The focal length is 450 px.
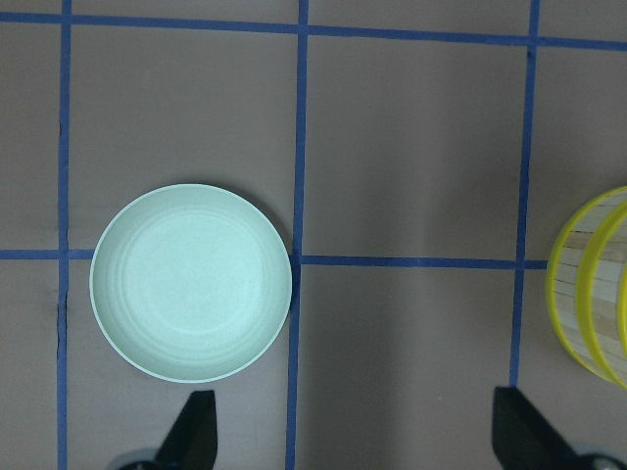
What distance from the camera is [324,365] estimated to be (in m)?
0.492

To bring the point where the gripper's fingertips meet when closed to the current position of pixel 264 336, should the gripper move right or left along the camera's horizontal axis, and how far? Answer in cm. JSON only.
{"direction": "left", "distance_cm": 6.8}

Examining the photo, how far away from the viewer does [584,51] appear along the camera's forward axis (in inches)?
19.31

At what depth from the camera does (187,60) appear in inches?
18.64

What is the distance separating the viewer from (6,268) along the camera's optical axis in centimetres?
47.4

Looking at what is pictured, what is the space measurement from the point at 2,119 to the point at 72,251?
0.504ft

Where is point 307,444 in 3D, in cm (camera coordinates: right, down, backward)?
(-1.2, 22.9, -49.4)

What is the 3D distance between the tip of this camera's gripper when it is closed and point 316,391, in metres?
0.351

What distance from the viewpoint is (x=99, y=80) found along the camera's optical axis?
1.544 feet

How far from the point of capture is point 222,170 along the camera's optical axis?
479 mm

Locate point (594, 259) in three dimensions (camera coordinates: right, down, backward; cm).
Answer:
(25.9, 2.4, -42.4)

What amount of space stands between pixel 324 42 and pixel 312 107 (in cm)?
6.9

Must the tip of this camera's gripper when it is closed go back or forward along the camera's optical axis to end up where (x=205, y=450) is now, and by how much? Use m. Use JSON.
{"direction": "back", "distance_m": 0.026}

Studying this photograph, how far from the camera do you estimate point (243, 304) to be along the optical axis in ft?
1.581

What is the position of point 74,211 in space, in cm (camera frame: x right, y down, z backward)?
(-25.5, -2.4, -47.4)

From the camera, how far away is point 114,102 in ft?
1.548

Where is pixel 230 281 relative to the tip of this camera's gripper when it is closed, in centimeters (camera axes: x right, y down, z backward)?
(-10.4, -0.8, -32.0)

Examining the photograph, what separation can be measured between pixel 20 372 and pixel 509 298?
1.746 feet

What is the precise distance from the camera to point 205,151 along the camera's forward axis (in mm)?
478

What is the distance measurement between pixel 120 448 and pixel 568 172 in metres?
0.570

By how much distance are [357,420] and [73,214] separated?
0.374 m

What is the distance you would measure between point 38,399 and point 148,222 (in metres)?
0.224
